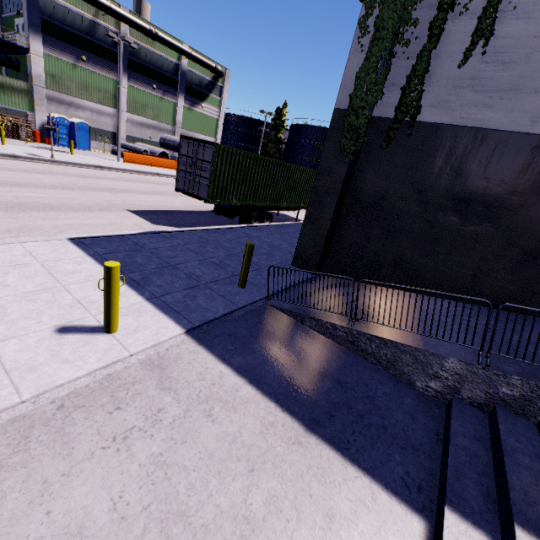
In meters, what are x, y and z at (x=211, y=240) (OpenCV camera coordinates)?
(-2.17, -1.08, 9.99)

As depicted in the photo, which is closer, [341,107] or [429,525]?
[429,525]

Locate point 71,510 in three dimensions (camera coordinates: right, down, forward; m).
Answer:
(-1.71, 2.08, 2.33)

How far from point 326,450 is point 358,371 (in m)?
1.87

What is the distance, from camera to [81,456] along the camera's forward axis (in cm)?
272

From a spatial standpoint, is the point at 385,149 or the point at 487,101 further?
the point at 385,149

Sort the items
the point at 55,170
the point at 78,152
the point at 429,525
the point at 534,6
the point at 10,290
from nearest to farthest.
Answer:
the point at 429,525
the point at 10,290
the point at 534,6
the point at 55,170
the point at 78,152

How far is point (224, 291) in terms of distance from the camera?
6574 millimetres

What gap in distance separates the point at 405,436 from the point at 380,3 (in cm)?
944

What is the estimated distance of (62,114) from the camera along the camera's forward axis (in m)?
28.6

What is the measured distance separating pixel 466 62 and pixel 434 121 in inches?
50.8

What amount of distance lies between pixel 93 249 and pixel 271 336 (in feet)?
17.4

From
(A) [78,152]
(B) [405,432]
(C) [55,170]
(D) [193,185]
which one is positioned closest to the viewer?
(B) [405,432]

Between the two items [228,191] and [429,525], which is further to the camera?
[228,191]

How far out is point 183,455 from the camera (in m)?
2.95

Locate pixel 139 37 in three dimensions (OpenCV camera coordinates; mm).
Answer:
(-15148, -27012, 31375)

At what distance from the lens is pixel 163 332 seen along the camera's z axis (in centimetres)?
467

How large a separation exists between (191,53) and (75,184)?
31070mm

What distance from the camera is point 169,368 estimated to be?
403cm

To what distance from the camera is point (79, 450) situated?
9.07 ft

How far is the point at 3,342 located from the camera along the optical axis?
12.2 ft

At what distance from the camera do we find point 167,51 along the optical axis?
112 feet

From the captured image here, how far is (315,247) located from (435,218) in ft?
11.3
